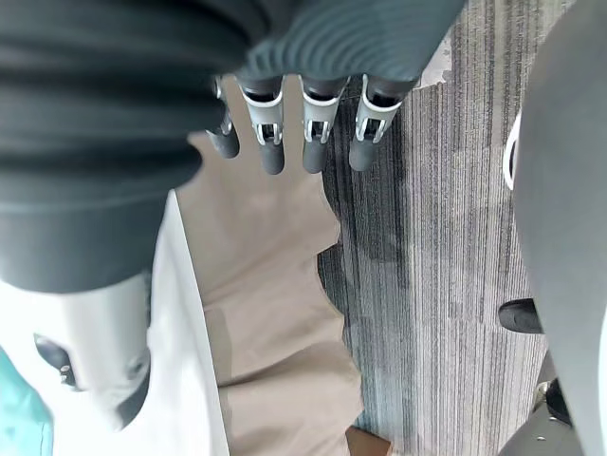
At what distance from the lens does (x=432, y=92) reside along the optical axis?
653 millimetres

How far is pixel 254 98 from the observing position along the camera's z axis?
118 millimetres

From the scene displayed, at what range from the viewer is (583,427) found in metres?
0.116

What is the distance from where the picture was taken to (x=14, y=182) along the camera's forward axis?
0.046 m

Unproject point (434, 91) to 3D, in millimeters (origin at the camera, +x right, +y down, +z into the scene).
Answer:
(315, -334, 649)

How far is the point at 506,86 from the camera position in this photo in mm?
562

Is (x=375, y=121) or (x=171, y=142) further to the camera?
(x=375, y=121)

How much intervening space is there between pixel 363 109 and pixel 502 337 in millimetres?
845

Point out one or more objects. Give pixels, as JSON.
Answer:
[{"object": "tan bed skirt", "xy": [276, 313]}]

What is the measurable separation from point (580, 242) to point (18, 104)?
16.6cm

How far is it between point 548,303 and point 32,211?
0.176 meters

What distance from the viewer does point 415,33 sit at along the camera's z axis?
68 millimetres

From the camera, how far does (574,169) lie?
109mm

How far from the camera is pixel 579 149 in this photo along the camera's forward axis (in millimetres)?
107

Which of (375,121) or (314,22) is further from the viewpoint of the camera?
(375,121)

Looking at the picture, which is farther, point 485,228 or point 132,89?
point 485,228

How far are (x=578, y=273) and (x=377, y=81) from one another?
4.19 inches

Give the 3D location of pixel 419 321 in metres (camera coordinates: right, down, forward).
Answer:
(0.376, 0.250, 0.870)
